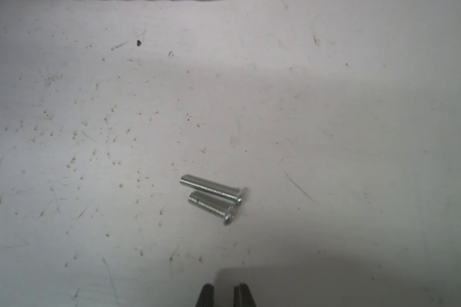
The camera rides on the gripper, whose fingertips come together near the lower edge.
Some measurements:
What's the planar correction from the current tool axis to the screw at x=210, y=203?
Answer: 0.007 m to the left, 0.027 m up
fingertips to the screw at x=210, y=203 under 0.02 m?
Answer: no
